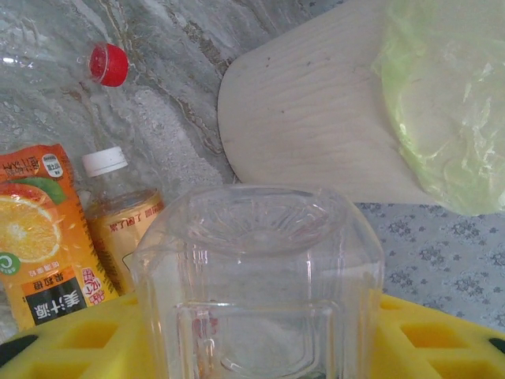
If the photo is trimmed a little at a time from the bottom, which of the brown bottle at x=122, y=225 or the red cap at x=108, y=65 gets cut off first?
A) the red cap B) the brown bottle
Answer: B) the brown bottle
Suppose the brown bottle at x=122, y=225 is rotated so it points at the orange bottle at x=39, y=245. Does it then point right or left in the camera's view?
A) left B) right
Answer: A) left
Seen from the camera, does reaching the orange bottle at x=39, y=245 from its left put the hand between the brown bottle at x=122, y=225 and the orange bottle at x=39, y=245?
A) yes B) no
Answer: B) no
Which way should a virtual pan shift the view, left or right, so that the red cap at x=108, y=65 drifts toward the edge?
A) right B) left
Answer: A) right
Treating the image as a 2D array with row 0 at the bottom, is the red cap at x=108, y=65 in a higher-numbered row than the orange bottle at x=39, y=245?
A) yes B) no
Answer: A) yes
